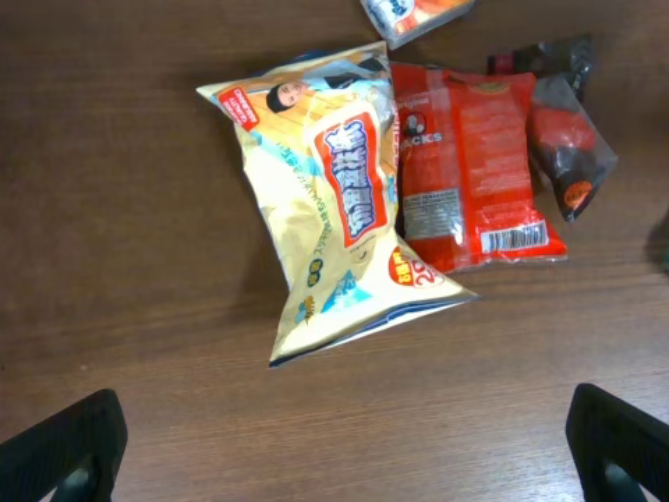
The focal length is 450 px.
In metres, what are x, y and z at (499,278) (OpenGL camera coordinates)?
(0.126, -0.021, -0.340)

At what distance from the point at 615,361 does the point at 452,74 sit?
0.253 m

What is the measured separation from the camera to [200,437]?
0.313 meters

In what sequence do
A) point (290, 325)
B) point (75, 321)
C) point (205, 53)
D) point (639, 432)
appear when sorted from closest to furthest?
point (639, 432) < point (290, 325) < point (75, 321) < point (205, 53)

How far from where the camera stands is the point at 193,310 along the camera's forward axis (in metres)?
0.321

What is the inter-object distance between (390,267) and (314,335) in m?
0.064

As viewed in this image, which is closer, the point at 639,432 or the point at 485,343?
the point at 639,432

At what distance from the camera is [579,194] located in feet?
1.032

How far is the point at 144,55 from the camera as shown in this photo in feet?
1.101

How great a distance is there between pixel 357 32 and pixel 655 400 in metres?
0.368

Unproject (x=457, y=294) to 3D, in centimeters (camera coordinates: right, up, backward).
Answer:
(7.5, -2.7, -27.3)

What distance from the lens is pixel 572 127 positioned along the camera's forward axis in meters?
0.325

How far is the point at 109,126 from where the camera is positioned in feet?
1.078

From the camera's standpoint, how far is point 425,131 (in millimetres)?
309

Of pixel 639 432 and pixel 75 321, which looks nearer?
pixel 639 432

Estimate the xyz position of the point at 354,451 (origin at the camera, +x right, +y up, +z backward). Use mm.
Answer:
(15, -142, -320)

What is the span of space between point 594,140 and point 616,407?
298mm

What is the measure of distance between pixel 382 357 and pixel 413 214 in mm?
106

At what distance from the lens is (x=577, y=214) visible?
1.044 ft

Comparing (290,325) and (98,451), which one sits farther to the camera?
(290,325)

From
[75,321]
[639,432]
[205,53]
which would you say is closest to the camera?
[639,432]

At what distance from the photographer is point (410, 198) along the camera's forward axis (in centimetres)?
31.2

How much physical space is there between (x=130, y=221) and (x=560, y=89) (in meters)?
0.331
